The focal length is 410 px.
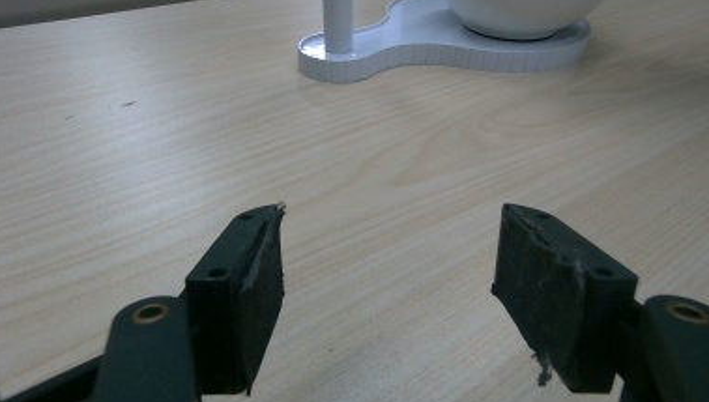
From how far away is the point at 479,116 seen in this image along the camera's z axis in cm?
24.5

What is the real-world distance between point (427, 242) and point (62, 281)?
0.141 m

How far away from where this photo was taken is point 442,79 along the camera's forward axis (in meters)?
0.283

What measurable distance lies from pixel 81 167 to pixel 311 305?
0.476 ft

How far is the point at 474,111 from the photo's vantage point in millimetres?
251

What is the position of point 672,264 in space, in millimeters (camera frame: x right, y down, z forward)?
(128, 26, 161)

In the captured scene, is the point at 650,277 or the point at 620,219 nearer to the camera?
the point at 650,277

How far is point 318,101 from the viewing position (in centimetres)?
25.6

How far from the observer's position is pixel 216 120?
23.7 cm

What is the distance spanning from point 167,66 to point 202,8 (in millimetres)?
140

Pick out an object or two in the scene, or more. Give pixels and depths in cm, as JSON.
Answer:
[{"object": "bowl", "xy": [522, 2], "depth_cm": 26.6}]

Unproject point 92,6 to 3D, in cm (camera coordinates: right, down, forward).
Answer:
(-82.5, -61.3, 128.0)

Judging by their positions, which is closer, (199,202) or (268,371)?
(268,371)

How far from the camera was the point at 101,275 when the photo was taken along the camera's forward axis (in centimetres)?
15.3

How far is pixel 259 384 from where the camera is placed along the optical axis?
123mm

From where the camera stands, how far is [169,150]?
21.4 cm

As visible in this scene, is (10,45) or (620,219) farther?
(10,45)

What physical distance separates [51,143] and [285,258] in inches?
6.19
